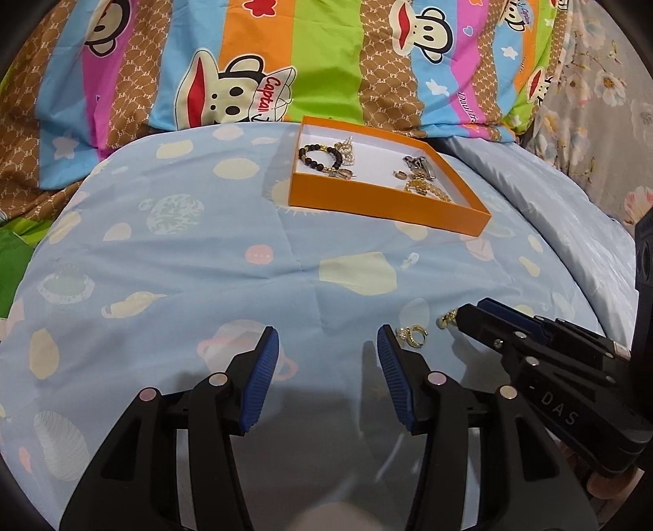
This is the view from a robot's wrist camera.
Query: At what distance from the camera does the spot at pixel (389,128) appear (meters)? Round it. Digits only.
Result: 0.46
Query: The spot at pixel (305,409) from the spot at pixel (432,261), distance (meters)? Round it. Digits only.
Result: 0.15
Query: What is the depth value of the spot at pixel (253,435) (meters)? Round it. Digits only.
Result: 0.09
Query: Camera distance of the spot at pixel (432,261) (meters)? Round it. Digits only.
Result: 0.19
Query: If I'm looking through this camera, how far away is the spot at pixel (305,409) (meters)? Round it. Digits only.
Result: 0.11
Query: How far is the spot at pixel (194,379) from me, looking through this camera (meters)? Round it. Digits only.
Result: 0.10
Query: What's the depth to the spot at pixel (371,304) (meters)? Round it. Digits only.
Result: 0.16
